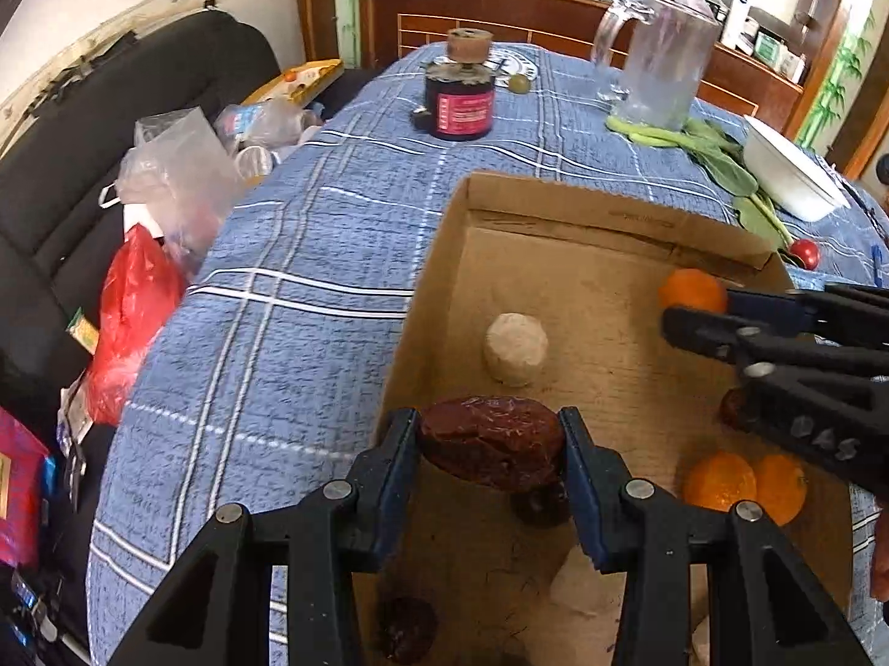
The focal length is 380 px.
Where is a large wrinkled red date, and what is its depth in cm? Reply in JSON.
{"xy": [502, 442], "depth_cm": 9.9}
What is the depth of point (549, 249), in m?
0.212
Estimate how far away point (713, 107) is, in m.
0.427
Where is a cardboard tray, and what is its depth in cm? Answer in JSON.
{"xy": [580, 260], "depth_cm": 20.9}
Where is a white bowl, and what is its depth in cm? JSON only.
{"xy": [785, 171], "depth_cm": 25.0}
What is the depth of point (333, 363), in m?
0.161
